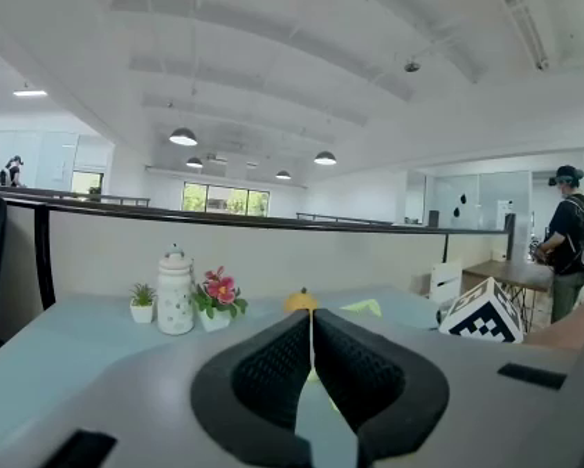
Input: How far are the surface at column 219, row 143 and the surface at column 482, row 315 from each other?
Output: 6.69 meters.
Input: camera distance: the surface at column 309, row 118 less than the surface at column 482, row 315?
Output: No.
Input: What's the camera depth reading for the surface at column 219, row 143?
Output: 5.76 meters.
